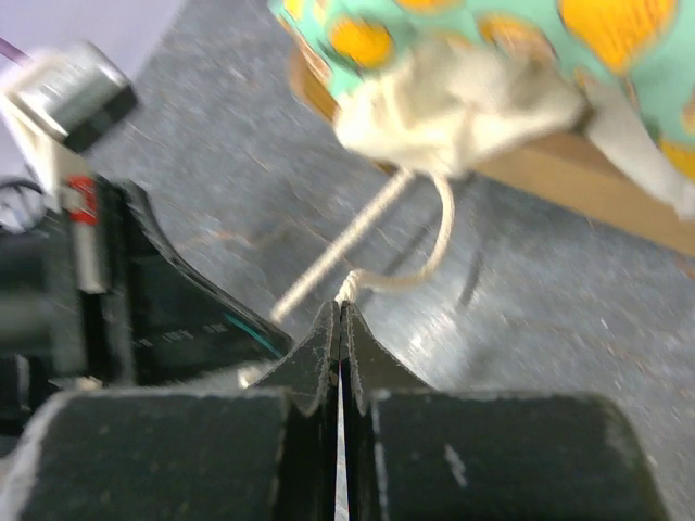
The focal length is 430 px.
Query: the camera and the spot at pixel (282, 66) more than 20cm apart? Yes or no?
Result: yes
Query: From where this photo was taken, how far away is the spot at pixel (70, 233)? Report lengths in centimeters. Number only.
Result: 17.5
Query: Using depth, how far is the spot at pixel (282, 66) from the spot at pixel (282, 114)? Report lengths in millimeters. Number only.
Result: 44
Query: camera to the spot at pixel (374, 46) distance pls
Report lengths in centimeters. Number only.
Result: 12.8
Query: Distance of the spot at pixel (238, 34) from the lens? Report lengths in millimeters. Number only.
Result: 376
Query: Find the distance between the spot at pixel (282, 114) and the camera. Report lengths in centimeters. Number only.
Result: 33.3
